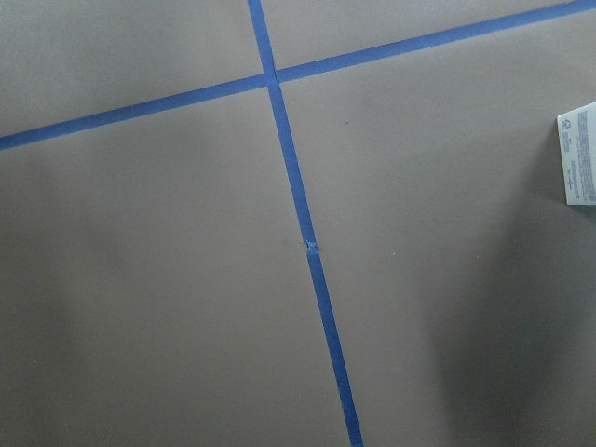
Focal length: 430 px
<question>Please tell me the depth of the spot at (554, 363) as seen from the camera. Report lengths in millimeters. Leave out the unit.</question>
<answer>344</answer>
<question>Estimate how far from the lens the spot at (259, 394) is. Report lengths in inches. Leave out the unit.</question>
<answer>14</answer>
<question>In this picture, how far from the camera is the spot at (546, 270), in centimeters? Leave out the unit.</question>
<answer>34</answer>
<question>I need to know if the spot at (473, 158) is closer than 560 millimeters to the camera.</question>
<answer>Yes</answer>
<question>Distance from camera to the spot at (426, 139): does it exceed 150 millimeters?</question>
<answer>Yes</answer>
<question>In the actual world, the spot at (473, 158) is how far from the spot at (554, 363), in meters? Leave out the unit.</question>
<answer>0.18</answer>
